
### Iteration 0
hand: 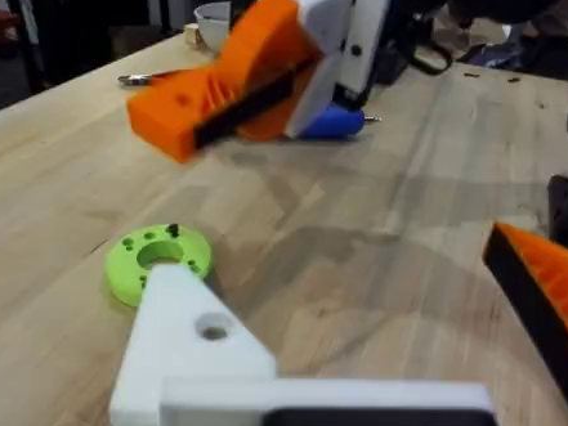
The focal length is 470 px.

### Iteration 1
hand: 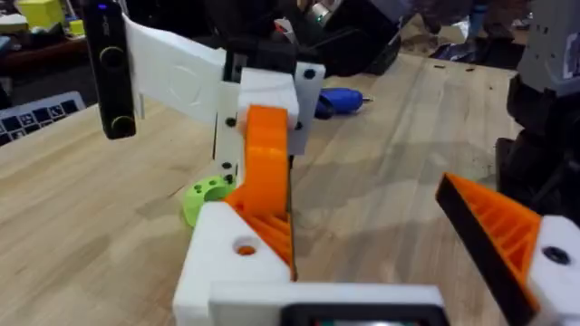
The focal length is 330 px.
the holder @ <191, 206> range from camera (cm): 38.7
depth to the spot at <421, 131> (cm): 57.6
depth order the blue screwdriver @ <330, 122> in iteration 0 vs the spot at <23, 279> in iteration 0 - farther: blue screwdriver @ <330, 122> in iteration 0

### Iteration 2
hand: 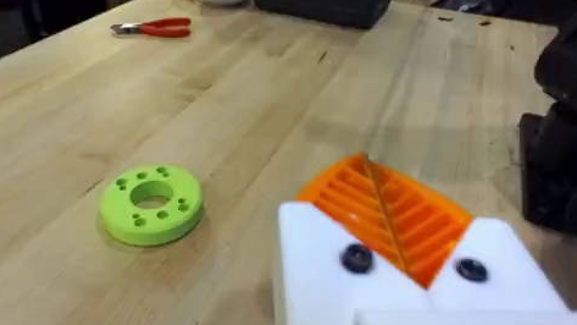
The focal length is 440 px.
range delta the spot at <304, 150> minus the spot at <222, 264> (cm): 13.3
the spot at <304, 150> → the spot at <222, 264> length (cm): 17.8

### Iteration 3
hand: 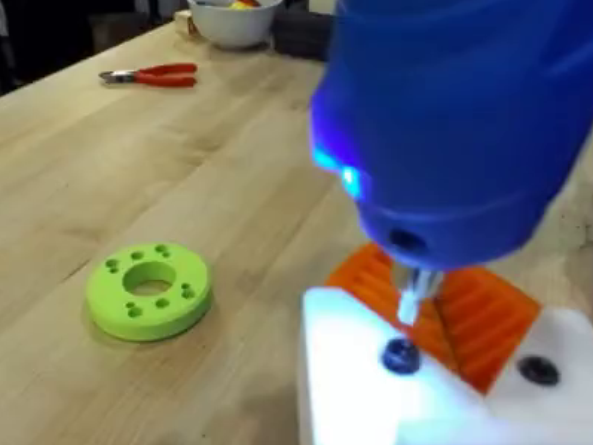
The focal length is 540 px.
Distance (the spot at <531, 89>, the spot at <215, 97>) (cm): 66.3
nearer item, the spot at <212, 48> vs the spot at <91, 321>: spot at <91, 321>

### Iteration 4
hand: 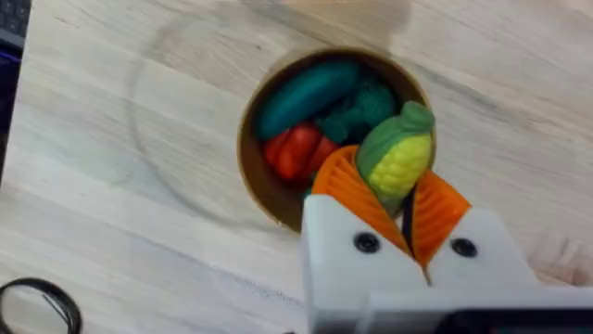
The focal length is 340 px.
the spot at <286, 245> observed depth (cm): 36.0
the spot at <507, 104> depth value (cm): 32.9

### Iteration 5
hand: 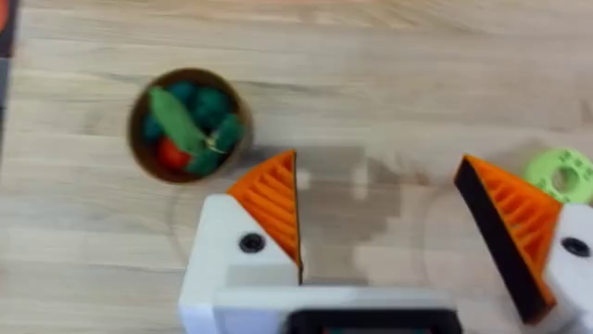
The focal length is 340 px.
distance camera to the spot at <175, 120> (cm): 42.5
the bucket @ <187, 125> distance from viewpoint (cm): 42.8
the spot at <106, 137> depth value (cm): 50.7
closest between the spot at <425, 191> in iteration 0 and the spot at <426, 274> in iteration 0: spot at <426, 274> in iteration 0
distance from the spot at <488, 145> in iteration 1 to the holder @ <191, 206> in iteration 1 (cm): 47.8
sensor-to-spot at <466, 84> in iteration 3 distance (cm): 7.7
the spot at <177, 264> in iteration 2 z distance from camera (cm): 35.4
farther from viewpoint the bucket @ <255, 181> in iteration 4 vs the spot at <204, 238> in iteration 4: spot at <204, 238> in iteration 4
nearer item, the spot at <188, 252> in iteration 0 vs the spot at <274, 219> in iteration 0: spot at <188, 252> in iteration 0
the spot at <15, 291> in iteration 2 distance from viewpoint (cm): 32.2
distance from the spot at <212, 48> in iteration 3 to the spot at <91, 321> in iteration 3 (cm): 59.9
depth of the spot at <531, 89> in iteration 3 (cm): 7.6
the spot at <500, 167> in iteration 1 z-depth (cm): 47.0
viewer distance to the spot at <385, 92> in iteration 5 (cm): 51.4
